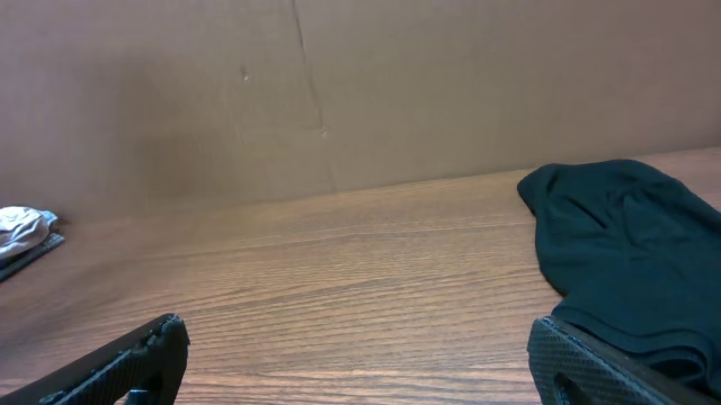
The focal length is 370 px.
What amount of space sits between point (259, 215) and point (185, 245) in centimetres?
12.5

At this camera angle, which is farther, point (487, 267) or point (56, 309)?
point (56, 309)

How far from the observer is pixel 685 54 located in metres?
0.506

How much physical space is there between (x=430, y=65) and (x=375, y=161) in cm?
17.4

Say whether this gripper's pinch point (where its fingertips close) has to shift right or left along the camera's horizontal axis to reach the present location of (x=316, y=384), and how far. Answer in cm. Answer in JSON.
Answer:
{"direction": "left", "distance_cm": 3.4}

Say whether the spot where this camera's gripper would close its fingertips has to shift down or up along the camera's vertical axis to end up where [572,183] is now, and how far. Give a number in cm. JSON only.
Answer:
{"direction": "up", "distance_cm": 5.7}

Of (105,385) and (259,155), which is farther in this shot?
(259,155)

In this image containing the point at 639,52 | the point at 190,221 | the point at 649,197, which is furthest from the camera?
the point at 190,221

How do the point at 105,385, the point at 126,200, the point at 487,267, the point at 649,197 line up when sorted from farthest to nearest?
the point at 126,200
the point at 649,197
the point at 487,267
the point at 105,385

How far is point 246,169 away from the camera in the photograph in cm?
64.8

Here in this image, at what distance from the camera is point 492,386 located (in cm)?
27.3

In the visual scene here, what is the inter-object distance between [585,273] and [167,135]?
2.094 ft

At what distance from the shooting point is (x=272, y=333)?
1.202 feet

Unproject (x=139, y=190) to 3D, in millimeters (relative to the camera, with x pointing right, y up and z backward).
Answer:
(-415, 19, -692)

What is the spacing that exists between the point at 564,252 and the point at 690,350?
5.68 inches

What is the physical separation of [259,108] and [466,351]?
0.468m

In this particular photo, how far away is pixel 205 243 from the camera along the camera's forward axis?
0.570m

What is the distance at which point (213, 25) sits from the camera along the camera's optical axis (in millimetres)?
531

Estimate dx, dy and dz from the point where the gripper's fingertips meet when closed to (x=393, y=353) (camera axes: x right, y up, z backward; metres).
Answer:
(0.032, -0.098, -0.222)

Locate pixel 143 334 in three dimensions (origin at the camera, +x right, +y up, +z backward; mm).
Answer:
(-46, -29, -78)

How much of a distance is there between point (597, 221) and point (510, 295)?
150 millimetres

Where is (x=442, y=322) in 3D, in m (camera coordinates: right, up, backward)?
(0.079, -0.113, -0.339)

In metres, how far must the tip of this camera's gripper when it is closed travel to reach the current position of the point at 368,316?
0.280

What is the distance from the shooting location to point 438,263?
418 millimetres

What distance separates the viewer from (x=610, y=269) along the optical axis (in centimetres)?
32.1

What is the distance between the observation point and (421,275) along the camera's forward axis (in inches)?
16.02

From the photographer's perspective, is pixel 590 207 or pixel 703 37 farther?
pixel 703 37
